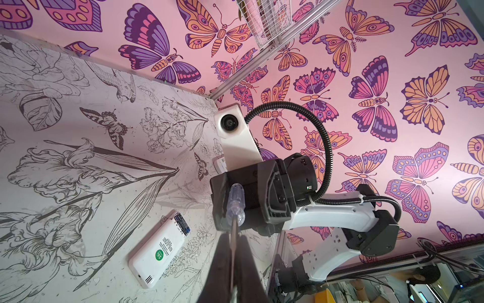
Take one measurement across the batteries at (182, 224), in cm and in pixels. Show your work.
True span ≈ 4.7 cm
Edge pixels: (176, 214), (188, 233)
Span in the image = √((188 − 176)² + (233 − 214)²) = 22 px
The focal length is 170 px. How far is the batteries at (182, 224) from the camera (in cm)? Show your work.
Depth = focal length × true span / span in the image = 170 × 4.7 / 22 = 36.3 cm
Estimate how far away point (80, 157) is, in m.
0.279
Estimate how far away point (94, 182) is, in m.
0.280
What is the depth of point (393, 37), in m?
0.644
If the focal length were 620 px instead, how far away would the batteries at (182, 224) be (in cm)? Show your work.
Depth = focal length × true span / span in the image = 620 × 4.7 / 22 = 132.5 cm
